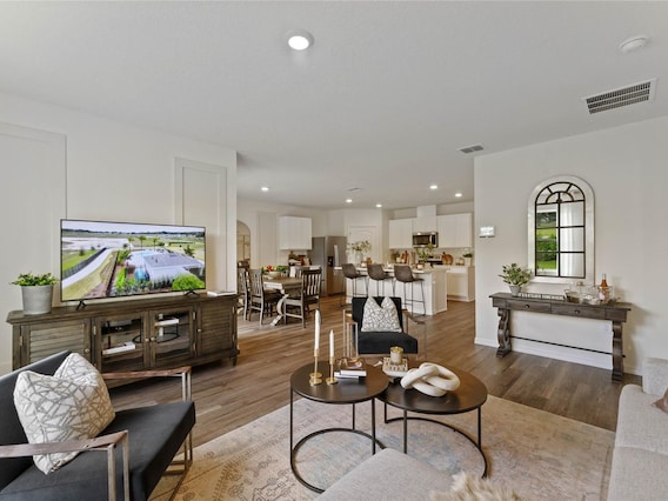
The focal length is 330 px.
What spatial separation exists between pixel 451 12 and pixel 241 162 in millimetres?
3675

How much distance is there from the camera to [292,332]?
5.33 meters

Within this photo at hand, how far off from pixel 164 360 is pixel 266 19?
10.1 feet

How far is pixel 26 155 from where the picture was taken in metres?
2.85

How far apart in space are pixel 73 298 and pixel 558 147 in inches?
216

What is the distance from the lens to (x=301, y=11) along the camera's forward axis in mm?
1828

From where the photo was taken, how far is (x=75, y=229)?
2.97m

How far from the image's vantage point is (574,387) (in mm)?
3190

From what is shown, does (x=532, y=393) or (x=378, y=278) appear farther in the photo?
(x=378, y=278)

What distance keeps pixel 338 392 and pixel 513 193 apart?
3732 mm

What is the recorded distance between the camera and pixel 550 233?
4098mm

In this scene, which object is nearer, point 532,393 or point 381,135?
point 532,393

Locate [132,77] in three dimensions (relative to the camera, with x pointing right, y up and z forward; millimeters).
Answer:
(-1570, 1347, 2525)

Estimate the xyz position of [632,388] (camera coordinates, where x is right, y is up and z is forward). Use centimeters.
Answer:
(194, -90, 213)

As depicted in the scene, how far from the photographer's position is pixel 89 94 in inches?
110

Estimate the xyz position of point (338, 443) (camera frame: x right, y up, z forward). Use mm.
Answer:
(26, -1344, 2261)

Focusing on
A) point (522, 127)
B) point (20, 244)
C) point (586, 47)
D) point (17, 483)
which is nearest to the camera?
point (17, 483)

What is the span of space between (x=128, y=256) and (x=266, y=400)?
196 centimetres

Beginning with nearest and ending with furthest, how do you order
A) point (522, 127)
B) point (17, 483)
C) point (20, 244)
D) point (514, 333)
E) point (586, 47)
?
point (17, 483) → point (586, 47) → point (20, 244) → point (522, 127) → point (514, 333)

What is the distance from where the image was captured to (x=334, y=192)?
7.31 meters

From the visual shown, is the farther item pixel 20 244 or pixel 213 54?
pixel 20 244

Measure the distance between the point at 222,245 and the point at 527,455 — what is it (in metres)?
3.64

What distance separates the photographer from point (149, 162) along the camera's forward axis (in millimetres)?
3565
